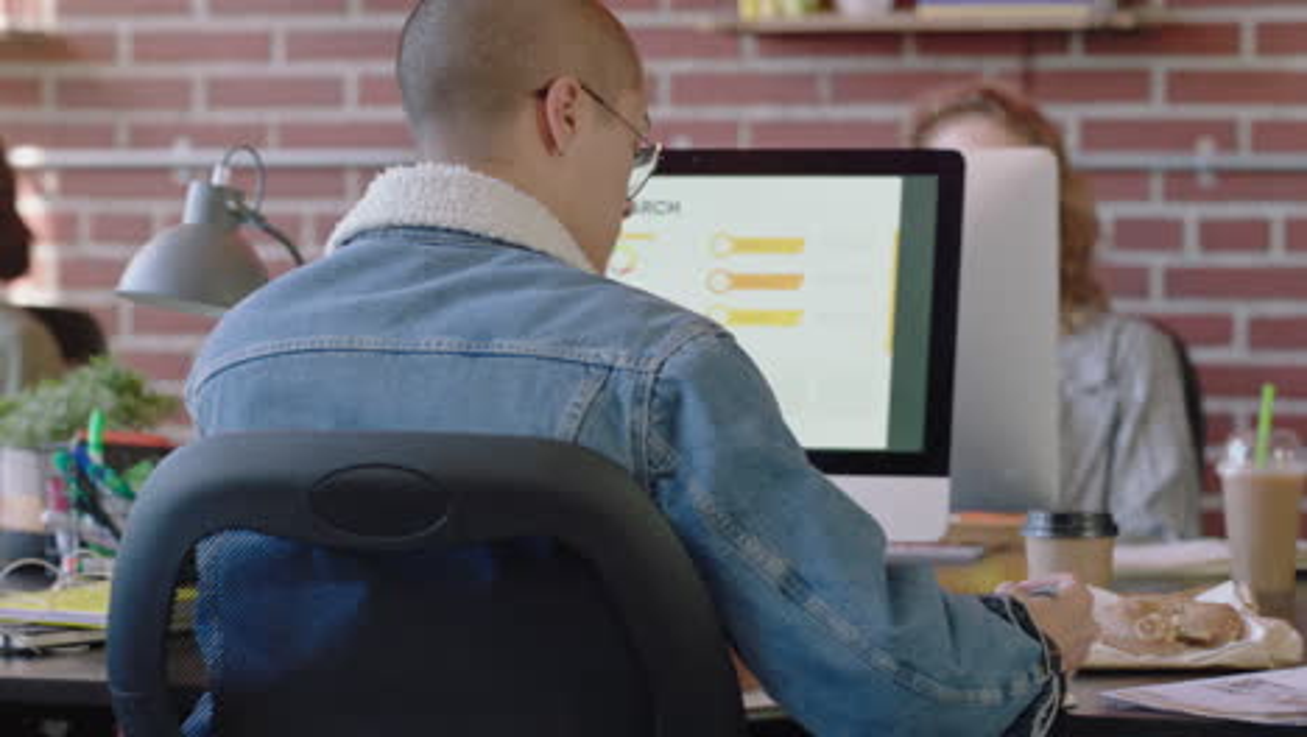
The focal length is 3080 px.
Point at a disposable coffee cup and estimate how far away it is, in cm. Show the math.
Pixel: (1071, 545)
Endpoints: (1023, 534), (1110, 551)
Apparent size = sqrt((1110 - 1023)^2 + (551 - 534)^2) = 89 px
True size ≈ 8.6 cm
Distance = focal length * true size / apparent size = 3080 * 8.6 / 89 = 297.6 cm
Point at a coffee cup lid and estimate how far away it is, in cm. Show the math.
Pixel: (1068, 523)
Endpoints: (1026, 523), (1115, 526)
Apparent size = sqrt((1115 - 1026)^2 + (526 - 523)^2) = 89 px
True size ≈ 8.7 cm
Distance = focal length * true size / apparent size = 3080 * 8.7 / 89 = 301.1 cm
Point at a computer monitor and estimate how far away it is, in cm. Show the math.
Pixel: (825, 300)
Endpoints: (719, 152), (948, 515)
Apparent size = sqrt((948 - 719)^2 + (515 - 152)^2) = 429 px
True size ≈ 42.9 cm
Distance = focal length * true size / apparent size = 3080 * 42.9 / 429 = 308.0 cm
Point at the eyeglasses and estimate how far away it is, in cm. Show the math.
Pixel: (643, 143)
Endpoints: (551, 82), (652, 174)
Apparent size = sqrt((652 - 551)^2 + (174 - 82)^2) = 137 px
True size ≈ 12.3 cm
Distance = focal length * true size / apparent size = 3080 * 12.3 / 137 = 276.5 cm
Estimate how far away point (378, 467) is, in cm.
218.8
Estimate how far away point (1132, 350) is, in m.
4.36
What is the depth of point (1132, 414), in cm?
434.5
